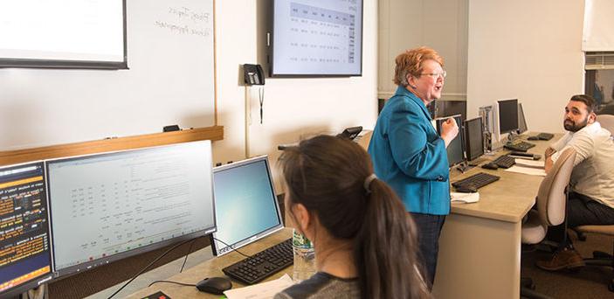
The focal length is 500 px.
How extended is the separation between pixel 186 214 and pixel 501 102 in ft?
11.7

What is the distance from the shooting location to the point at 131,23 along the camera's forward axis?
227 cm

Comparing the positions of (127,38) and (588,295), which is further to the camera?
(588,295)

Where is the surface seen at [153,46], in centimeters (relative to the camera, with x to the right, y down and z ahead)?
(-74, -49, 239)

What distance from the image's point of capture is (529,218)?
10.0ft

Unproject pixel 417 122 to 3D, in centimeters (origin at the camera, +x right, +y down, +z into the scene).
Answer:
(47, -11, 215)

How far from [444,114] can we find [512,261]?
3.32 metres

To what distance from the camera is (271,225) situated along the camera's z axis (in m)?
1.85

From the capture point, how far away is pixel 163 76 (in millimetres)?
2457

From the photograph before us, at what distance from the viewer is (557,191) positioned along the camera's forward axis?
9.01 ft

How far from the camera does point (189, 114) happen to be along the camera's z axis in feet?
8.61

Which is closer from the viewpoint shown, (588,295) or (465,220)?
(465,220)

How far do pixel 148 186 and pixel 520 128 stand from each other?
427 centimetres

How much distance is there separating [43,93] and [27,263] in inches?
40.2

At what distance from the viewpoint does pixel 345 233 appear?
1.00 m

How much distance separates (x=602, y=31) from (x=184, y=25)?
4.11 metres

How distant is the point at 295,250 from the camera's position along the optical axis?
1.65 metres

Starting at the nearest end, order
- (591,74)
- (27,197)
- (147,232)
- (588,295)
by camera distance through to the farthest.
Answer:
(27,197) → (147,232) → (588,295) → (591,74)

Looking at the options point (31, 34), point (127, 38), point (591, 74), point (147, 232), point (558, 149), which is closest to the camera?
point (147, 232)

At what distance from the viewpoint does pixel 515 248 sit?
2395 millimetres

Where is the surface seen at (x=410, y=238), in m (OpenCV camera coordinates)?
(0.21, 0.18, 1.00)

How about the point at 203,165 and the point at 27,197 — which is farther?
the point at 203,165

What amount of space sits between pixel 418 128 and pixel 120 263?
1562mm
